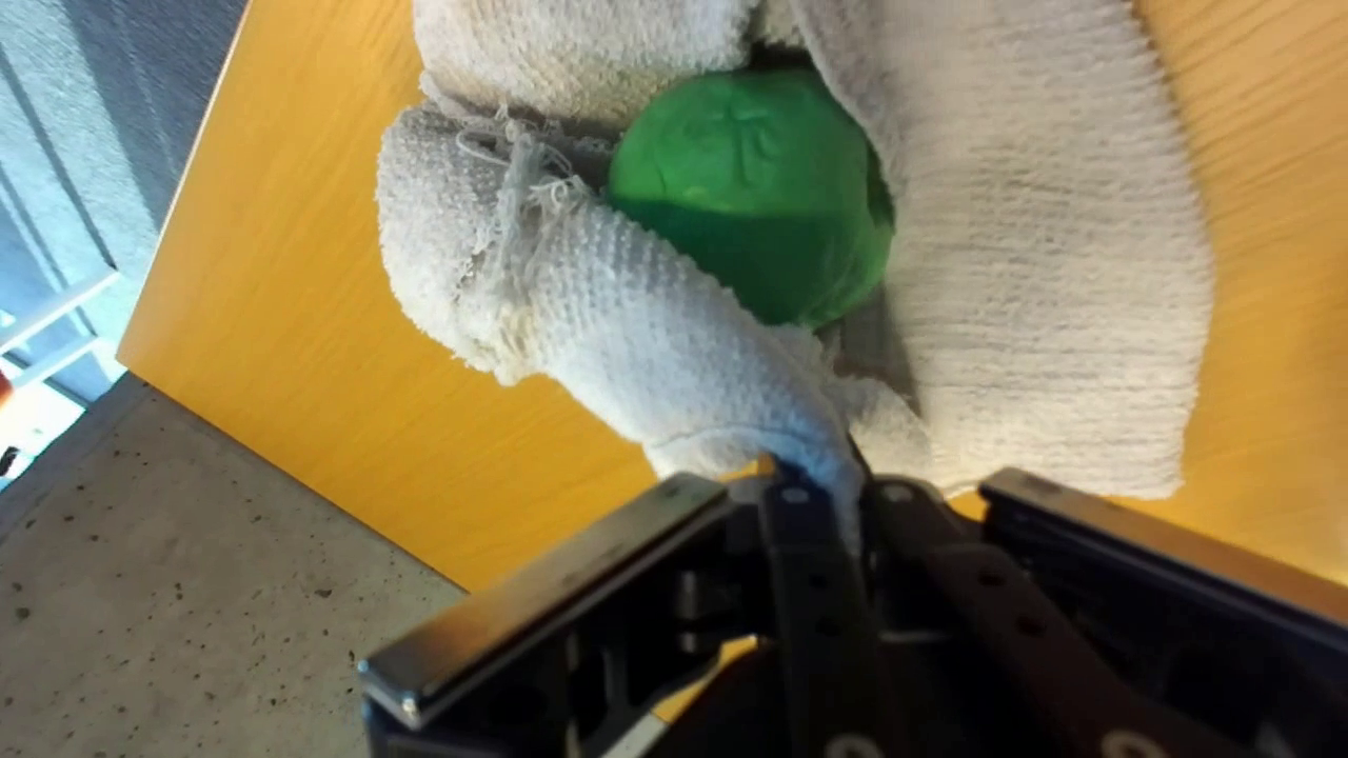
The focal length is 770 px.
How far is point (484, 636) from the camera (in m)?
0.09
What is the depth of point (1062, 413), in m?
0.26
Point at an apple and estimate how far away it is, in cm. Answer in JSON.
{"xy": [753, 195], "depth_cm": 18.8}
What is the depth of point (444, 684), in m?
0.09
